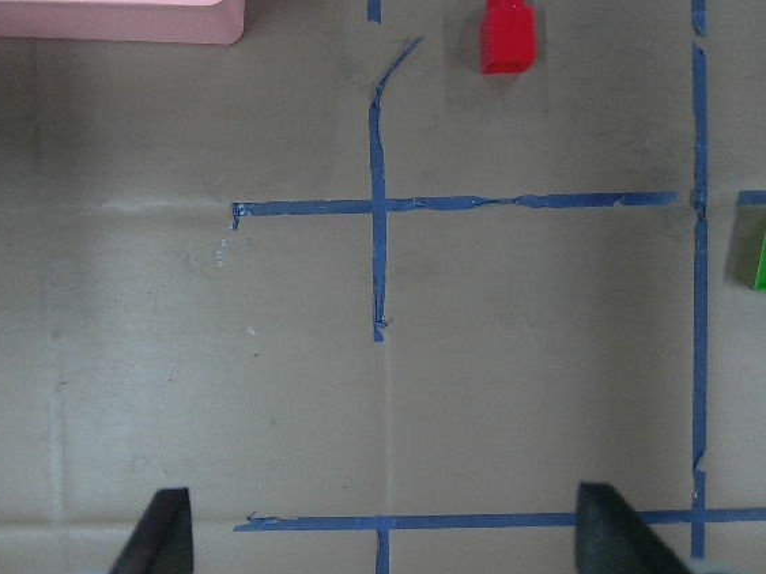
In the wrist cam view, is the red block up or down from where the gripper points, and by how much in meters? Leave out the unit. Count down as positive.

-0.200

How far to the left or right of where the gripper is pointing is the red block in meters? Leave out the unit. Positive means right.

+0.106

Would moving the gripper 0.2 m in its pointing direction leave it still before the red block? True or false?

True

